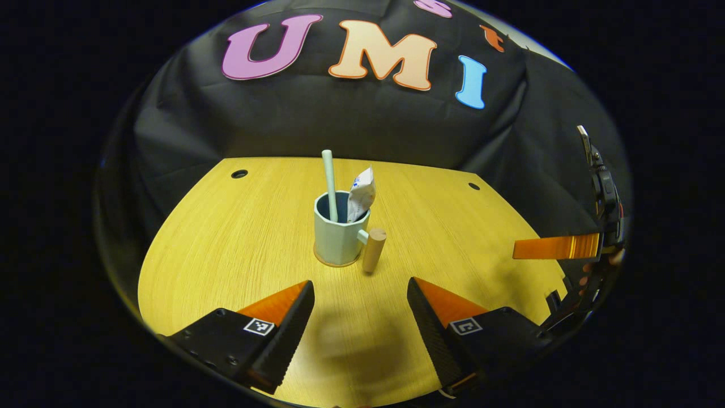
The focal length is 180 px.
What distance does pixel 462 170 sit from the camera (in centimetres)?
72.3

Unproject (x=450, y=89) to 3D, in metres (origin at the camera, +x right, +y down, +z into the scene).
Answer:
(0.308, -0.475, 0.450)

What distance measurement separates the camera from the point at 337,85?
41.7cm

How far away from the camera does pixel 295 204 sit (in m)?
0.387

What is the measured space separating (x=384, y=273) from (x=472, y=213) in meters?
0.355

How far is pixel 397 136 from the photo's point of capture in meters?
0.574

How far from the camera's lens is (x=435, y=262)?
0.314m

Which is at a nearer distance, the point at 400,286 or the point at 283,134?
the point at 400,286

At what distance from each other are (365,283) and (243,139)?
601 mm

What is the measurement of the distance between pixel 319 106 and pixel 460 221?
55.0cm

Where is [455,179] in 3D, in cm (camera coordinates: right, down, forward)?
(36.3, -12.8, 63.4)

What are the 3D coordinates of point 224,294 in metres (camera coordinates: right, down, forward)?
(-0.215, 0.151, 0.189)

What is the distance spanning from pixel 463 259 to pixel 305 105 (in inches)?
24.40

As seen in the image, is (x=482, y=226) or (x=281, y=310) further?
(x=482, y=226)

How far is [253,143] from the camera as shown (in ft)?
1.608

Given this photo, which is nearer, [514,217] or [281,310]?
[281,310]

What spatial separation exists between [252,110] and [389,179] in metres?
0.506

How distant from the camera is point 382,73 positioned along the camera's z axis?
1.329 feet

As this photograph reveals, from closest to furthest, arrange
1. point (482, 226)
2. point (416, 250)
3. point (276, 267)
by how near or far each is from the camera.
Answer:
point (276, 267) < point (416, 250) < point (482, 226)

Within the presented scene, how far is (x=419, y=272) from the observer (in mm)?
292

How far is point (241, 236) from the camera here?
286 millimetres

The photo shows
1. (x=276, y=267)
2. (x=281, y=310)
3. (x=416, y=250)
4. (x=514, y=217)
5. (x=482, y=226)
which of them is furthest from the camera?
(x=514, y=217)

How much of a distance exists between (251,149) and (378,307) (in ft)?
2.064
